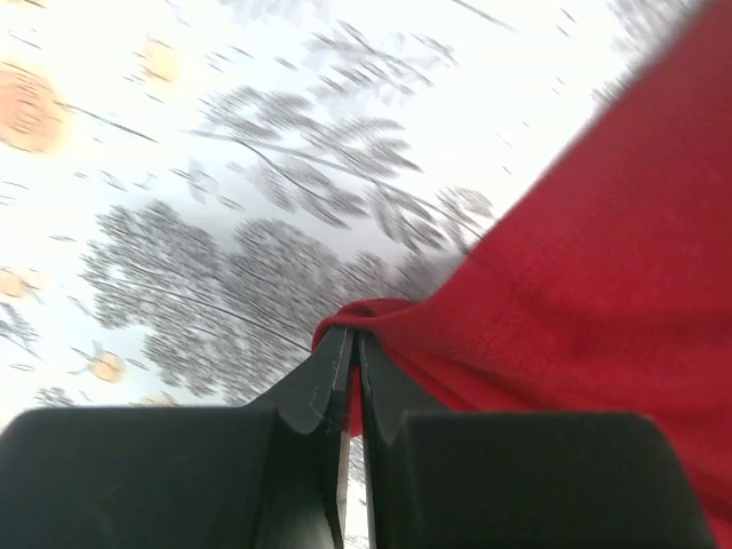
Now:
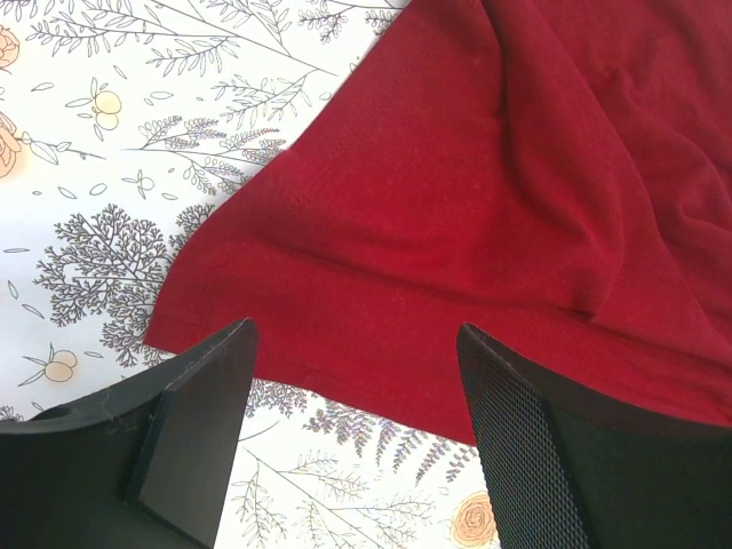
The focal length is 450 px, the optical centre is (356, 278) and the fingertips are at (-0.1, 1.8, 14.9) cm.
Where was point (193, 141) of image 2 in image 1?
[267, 129]
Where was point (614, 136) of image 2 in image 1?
out of view
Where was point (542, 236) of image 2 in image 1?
out of view
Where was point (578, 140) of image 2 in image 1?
out of view
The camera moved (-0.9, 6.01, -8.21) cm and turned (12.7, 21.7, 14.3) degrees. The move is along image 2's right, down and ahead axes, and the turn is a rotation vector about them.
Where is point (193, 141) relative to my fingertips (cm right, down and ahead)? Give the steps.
In image 1: (267, 129)
Lens distortion: small
With the camera's turn undone = (267, 129) rotated by (-12.7, -21.7, -14.3) degrees = (47, 270)
Parallax in x = 47 - 193 = -146 px
Pixels from centre = 47 - 356 = -309 px
Depth = (focal length · move right - pixels from centre · move ahead) / parallax = (450 · (-0.9) - (-309) · (-8.21)) / (-146) = (-405 - 2536.89) / (-146) = -2941.89 / (-146) = 20.1 cm
Right of the camera = (x - centre x) · depth / focal length = (193 - 356) · 20.1 / 450 = -7.3 cm
Down from the camera = (y - centre y) · depth / focal length = (141 - 278) · 20.1 / 450 = -6.1 cm
Offset = (right, down, depth) - fingertips = (-7.3, -6.1, 20.1) - (-0.1, 1.8, 14.9) = (-7.2, -7.9, 5.2) cm
Between the fingers? no
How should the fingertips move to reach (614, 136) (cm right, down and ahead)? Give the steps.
In image 1: out of view, so can't triangulate
Depth by eye ≈ 23.7 cm
Right of the camera ≈ 13.8 cm
Down from the camera ≈ -7.6 cm
Offset = (right, down, depth) - fingertips = (13.8, -7.6, 23.7) - (-0.1, 1.8, 14.9) = (13.9, -9.4, 8.8) cm
Between the fingers? no
